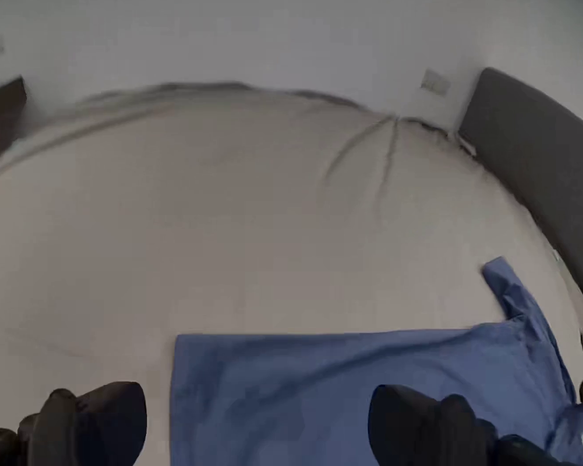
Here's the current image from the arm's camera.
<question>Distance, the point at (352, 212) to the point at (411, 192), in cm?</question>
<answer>19.3 cm.</answer>
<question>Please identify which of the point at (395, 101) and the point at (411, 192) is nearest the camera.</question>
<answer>The point at (411, 192).</answer>
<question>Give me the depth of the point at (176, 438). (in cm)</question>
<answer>13.3 cm.</answer>
